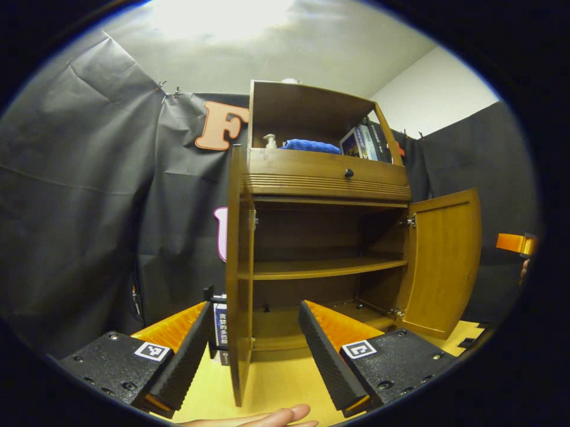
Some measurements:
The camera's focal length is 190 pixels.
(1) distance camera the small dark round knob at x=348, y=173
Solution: 48.4 cm
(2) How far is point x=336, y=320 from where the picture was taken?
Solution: 11.1 cm
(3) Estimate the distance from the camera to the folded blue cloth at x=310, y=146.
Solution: 52.4 cm
